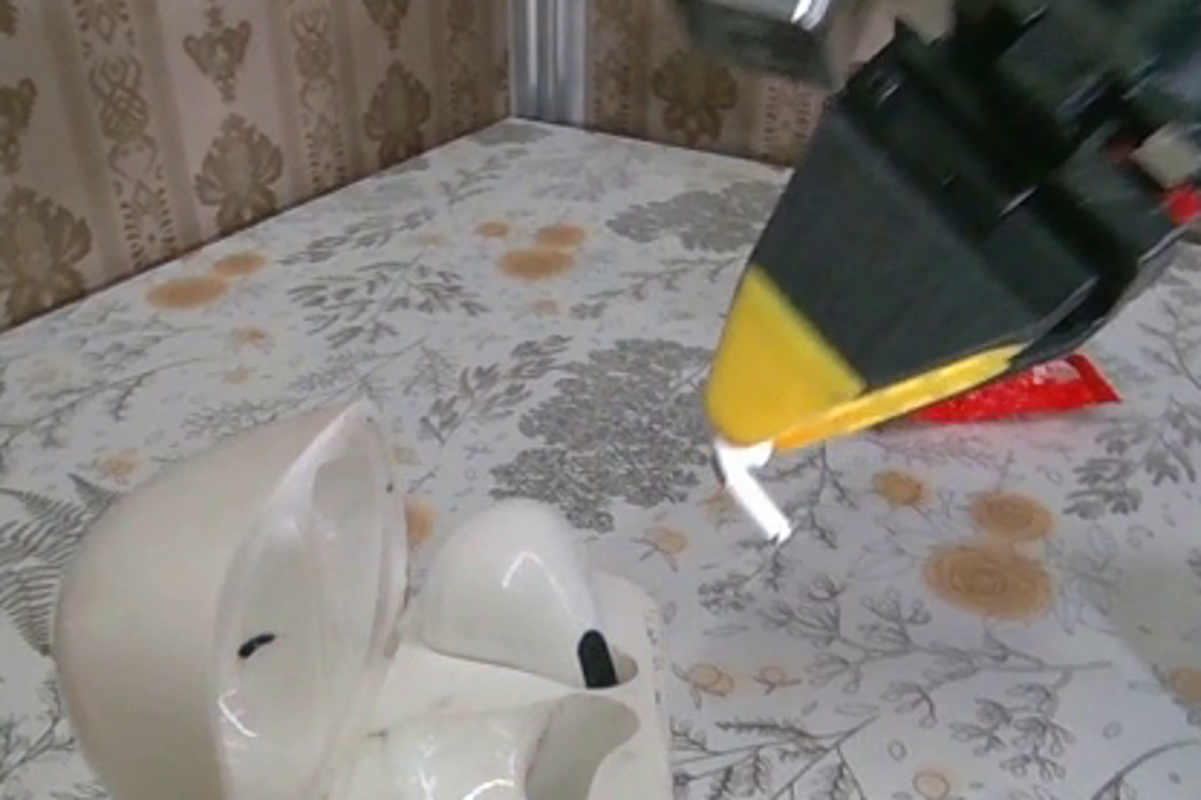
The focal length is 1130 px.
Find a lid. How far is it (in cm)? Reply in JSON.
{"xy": [232, 596], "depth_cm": 6.4}
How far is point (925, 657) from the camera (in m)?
0.339
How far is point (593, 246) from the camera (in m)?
0.613
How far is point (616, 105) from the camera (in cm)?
83.3
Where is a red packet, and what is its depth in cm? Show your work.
Pixel: (1060, 385)
Edges: (910, 416), (1102, 377)
Size in pixels = √((1102 − 910)² + (416 − 377)²) = 196 px
Real size ≈ 8.1 cm
Depth = focal length × real size / size in pixels = 1130 × 8.1 / 196 = 46.7 cm
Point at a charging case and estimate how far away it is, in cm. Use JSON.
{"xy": [284, 711], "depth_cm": 6.9}
